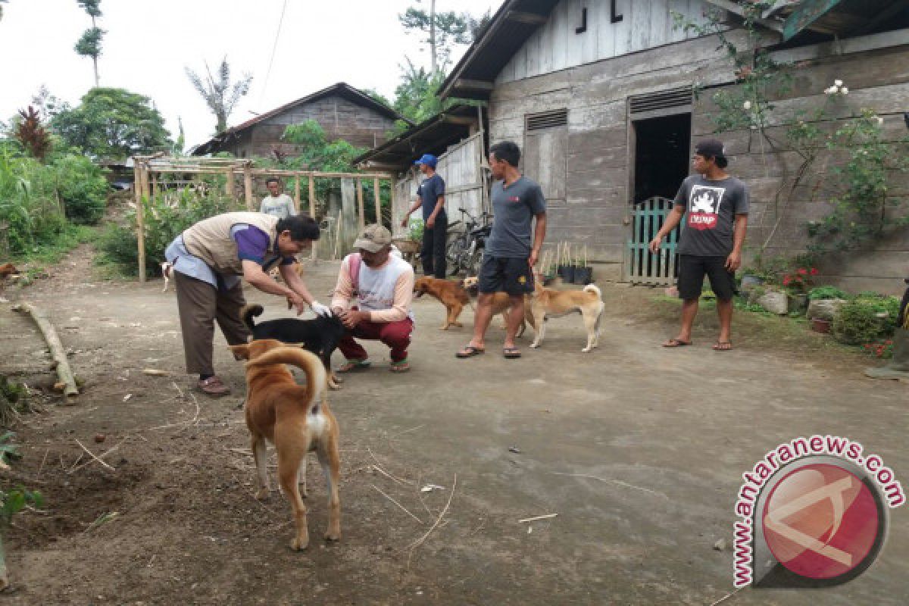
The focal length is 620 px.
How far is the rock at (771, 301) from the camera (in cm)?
721.9
